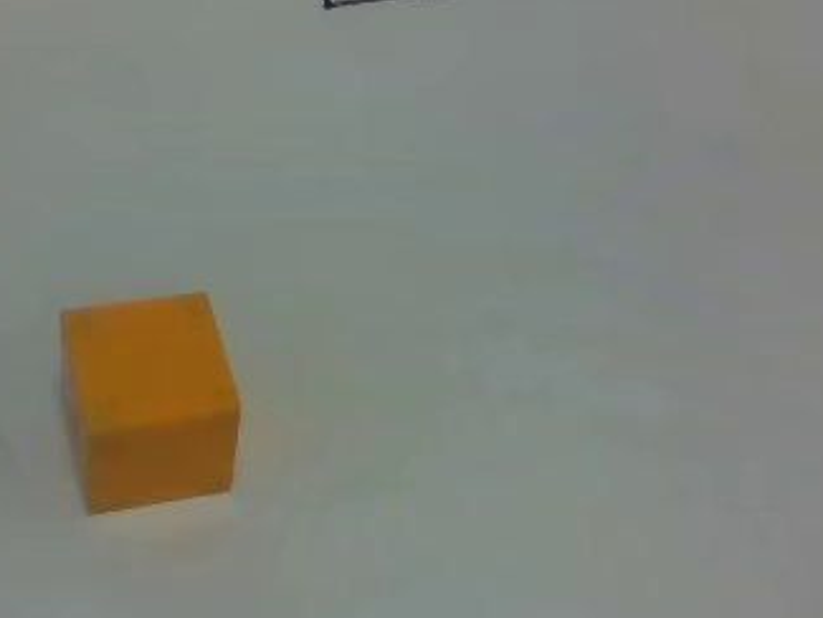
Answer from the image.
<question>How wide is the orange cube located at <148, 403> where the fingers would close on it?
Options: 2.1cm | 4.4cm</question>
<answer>4.4cm</answer>
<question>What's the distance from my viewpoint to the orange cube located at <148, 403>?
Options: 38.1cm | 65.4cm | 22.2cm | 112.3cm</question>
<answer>38.1cm</answer>
